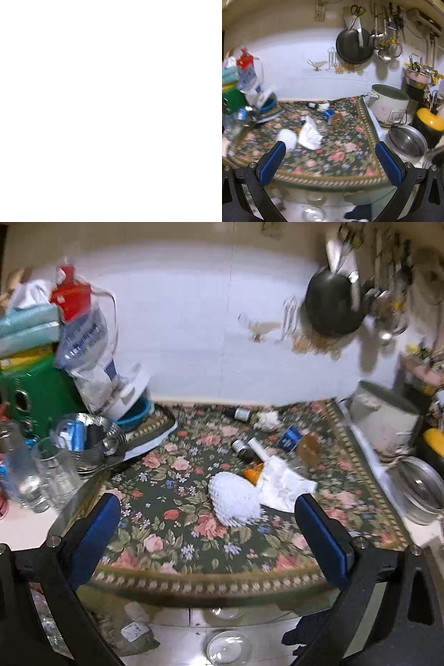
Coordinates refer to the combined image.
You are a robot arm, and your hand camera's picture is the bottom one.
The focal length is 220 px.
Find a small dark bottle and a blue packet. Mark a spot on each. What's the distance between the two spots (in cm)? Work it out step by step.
Small dark bottle: pixel (243, 449), depth ≈ 52.3 cm
Blue packet: pixel (289, 437), depth ≈ 53.5 cm
Offset in the image plane ≈ 12.8 cm
Depth offset = 53.5 − 52.3 = 1.2 cm
Total distance = √(offset in the image plane² + depth offset²) = √(12.8² + 1.2²) = 12.9 cm
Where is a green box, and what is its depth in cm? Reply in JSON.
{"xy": [38, 390], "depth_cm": 34.9}
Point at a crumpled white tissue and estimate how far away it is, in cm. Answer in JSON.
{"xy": [285, 481], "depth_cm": 40.6}
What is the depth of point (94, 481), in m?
0.375
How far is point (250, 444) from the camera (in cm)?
51.8
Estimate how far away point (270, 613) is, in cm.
24.3
